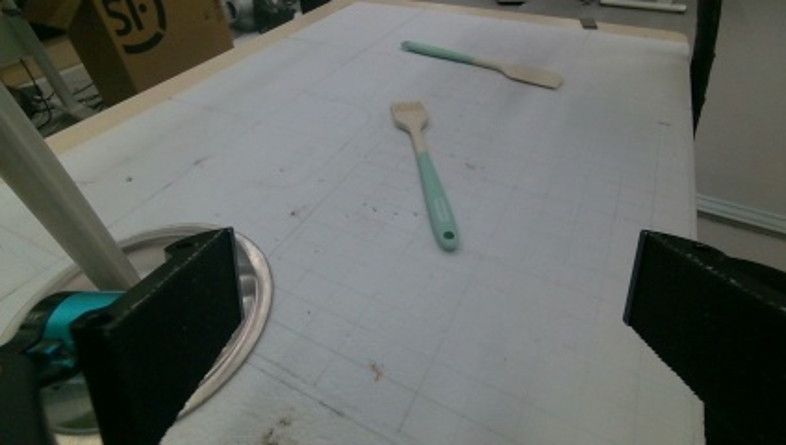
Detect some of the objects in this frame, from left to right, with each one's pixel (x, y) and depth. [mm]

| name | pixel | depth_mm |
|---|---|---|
| white pole | [28, 165] | 158 |
| round metal plate | [67, 406] | 189 |
| brown cardboard box | [126, 47] | 1407 |
| green spatula | [536, 76] | 447 |

